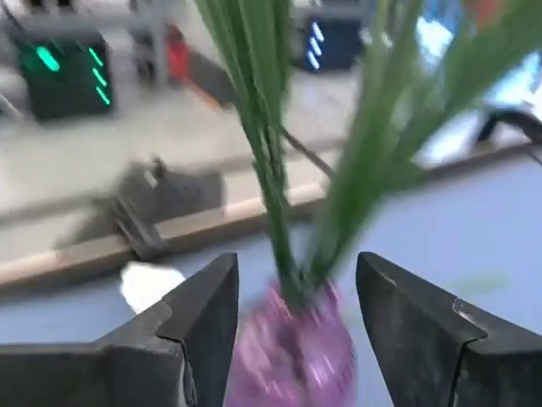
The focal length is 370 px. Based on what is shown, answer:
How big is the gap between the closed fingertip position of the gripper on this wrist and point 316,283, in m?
0.03

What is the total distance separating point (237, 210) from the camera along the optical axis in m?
0.36

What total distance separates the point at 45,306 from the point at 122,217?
0.09 meters

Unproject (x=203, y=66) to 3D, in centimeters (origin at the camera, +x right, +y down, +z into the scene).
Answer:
(-64.7, -131.7, 350.6)

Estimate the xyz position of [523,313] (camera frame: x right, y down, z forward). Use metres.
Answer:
(0.212, 0.093, 0.307)

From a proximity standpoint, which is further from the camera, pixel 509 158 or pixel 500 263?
pixel 509 158

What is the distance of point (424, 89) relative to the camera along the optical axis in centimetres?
9.8

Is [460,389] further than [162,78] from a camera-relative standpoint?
No

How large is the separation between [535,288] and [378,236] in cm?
14.4

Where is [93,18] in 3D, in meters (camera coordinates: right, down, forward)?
(-1.139, -1.181, 2.310)

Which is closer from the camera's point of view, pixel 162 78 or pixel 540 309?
pixel 540 309

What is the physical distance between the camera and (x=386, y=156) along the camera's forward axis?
0.11 meters

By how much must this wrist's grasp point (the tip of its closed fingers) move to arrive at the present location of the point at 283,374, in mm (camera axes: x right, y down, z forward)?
(-3, 46, 31)

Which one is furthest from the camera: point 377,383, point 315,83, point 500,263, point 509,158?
point 315,83

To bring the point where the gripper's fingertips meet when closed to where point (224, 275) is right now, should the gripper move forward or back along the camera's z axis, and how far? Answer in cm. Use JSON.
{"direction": "back", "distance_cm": 2.1}

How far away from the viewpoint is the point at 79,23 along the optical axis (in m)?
2.22

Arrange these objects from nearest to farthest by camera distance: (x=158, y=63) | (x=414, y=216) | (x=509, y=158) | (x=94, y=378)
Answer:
(x=94, y=378), (x=414, y=216), (x=509, y=158), (x=158, y=63)

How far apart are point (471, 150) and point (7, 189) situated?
199.4cm

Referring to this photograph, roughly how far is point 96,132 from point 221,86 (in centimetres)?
120.9

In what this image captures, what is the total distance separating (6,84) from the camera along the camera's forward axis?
2333 millimetres

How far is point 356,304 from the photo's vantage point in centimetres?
29.4

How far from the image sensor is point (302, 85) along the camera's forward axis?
3.33 metres

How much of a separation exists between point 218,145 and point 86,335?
211.1 centimetres

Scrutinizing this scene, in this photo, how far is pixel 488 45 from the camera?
0.297 ft

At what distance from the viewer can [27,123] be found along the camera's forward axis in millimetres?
2283

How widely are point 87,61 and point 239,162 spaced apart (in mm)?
1133

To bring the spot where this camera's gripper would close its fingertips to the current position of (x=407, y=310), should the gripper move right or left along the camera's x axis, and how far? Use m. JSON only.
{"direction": "right", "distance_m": 0.020}
